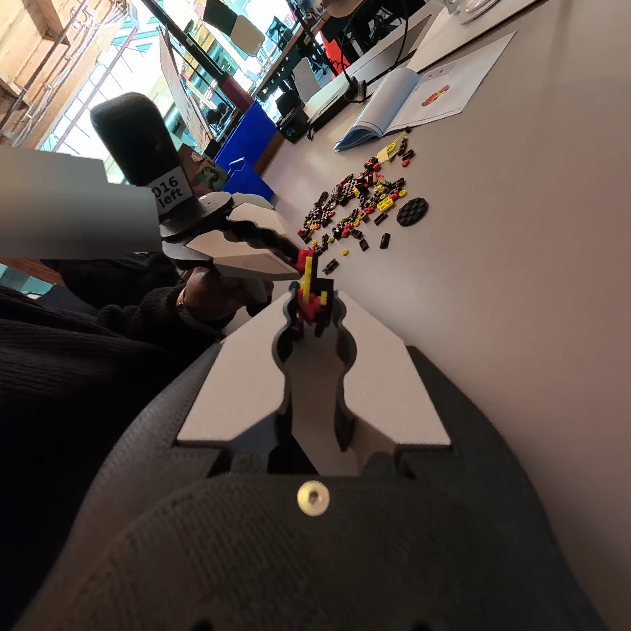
Can you measure the spot at pixel 289,66 to the spot at pixel 328,461 in inches?
=> 117.8 in
distance camera the spot at pixel 498,208
[inches]
=> 8.0 in
distance from camera to the spot at pixel 76,478 in inches?
=> 7.5 in
The spot at pixel 289,66 is how far from the camera in inches?
=> 87.4 in
Where along the depth axis is the spot at pixel 33,132, counting from the camera in inches?
=> 165.8 in
Estimate how far from the lens the spot at pixel 328,461 is. [inches]
=> 8.2 in
